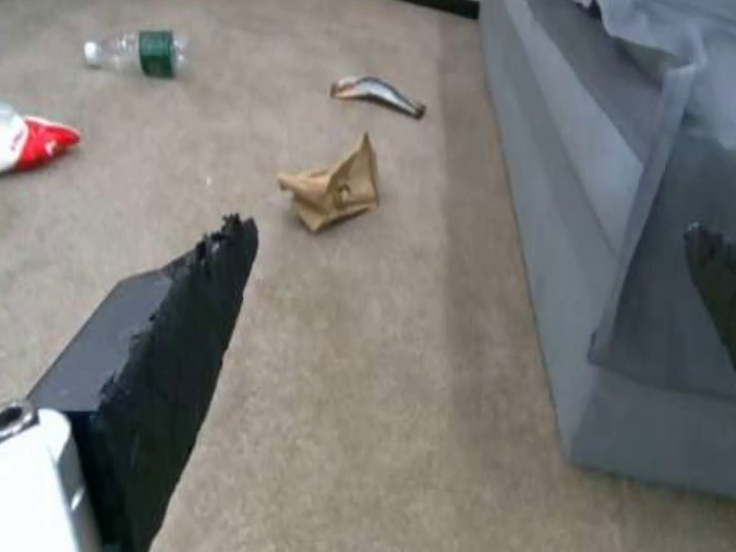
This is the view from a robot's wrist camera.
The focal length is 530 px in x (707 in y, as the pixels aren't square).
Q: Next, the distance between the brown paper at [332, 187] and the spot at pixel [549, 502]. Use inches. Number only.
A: 16.4
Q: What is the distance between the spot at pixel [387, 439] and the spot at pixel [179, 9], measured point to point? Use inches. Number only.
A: 44.2
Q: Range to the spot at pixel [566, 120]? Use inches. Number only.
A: 23.7
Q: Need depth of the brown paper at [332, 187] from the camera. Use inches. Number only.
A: 29.3
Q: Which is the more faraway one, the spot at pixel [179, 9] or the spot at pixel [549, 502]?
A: spot at pixel [179, 9]
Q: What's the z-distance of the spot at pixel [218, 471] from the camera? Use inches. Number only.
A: 19.3
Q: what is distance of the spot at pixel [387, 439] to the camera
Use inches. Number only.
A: 21.1
